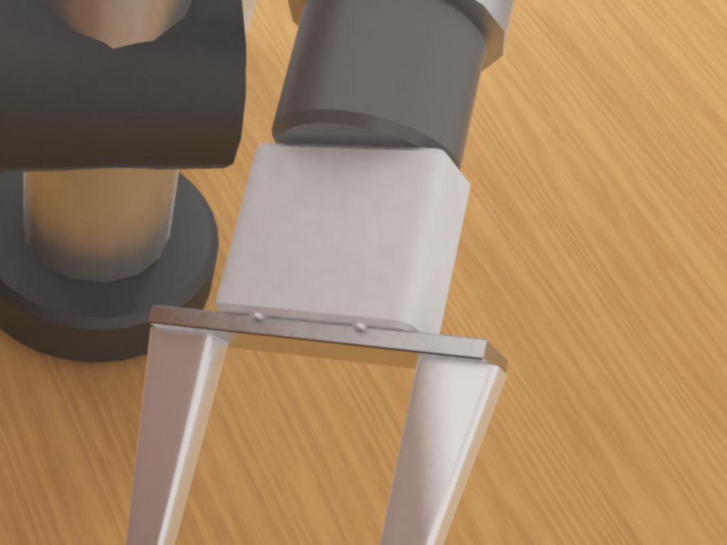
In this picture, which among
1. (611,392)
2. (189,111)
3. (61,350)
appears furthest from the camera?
(611,392)

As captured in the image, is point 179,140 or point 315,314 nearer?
point 315,314

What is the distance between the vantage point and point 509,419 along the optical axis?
2.145 feet

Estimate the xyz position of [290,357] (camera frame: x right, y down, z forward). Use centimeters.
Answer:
(-3.7, 4.3, 65.0)

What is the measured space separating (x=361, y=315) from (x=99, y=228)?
0.834 ft

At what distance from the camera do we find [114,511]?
0.575 m

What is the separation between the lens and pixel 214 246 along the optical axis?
0.642m

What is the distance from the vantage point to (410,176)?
0.370 m

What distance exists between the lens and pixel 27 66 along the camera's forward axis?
1.634 feet

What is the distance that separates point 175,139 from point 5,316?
0.468ft

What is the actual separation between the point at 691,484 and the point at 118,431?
29.0 centimetres

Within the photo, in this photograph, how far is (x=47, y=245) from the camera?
59.9 cm

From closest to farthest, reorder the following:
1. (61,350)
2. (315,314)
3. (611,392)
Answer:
(315,314) < (61,350) < (611,392)

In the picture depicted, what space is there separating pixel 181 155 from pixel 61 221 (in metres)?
0.077

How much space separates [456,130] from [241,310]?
8.4 centimetres

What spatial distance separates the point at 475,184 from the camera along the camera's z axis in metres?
0.759

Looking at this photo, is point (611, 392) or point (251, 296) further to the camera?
point (611, 392)

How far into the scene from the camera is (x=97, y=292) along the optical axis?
60.6cm

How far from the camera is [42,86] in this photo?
50.2 cm

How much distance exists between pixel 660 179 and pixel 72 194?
1.284 feet

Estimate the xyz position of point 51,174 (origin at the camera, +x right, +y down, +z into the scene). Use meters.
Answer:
(-0.138, -0.043, 0.562)

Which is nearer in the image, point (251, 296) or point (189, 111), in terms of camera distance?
point (251, 296)

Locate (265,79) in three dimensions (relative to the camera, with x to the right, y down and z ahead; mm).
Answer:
(-60, -118, 779)
